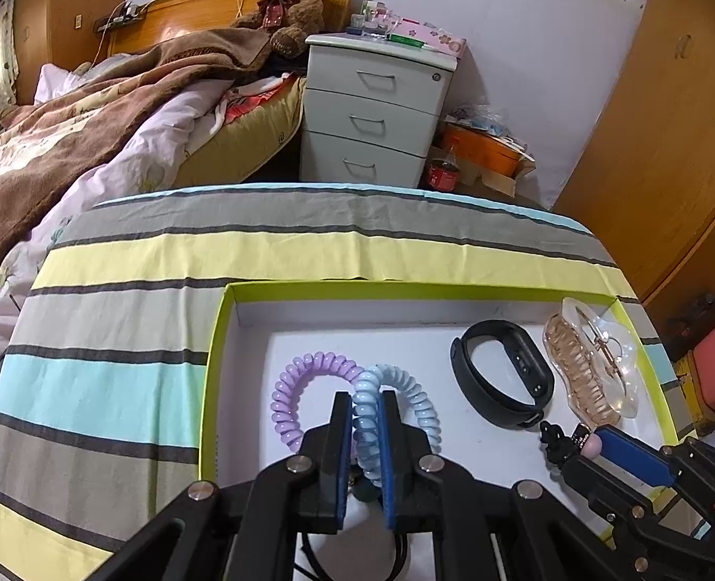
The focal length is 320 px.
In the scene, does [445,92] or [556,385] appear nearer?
[556,385]

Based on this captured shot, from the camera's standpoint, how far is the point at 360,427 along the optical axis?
118 millimetres

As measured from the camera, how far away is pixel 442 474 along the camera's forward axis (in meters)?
0.069

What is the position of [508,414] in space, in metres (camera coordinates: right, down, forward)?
(0.077, 0.062, 0.141)

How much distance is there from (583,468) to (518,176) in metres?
1.177

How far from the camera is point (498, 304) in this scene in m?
0.183

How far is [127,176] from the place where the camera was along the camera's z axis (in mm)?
368

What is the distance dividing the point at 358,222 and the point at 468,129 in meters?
1.016

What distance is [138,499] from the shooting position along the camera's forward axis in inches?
3.84

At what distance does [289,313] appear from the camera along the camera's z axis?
0.535 ft

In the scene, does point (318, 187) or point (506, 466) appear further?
point (318, 187)

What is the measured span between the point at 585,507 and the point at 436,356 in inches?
5.36

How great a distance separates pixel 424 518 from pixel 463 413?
0.100 metres

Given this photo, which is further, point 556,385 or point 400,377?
point 556,385

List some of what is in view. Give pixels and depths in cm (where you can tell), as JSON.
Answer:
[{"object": "pale blue coiled hair tie", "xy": [367, 411]}, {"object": "lilac coiled hair tie", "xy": [298, 377]}, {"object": "matte black wristband", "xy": [498, 377]}, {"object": "shallow white card tray", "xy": [217, 377], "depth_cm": 12.2}]

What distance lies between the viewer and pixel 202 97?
56.0cm

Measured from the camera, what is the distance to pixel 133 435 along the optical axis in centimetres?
11.7

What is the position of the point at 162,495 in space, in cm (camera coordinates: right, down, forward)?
(-9.0, 9.0, 10.2)
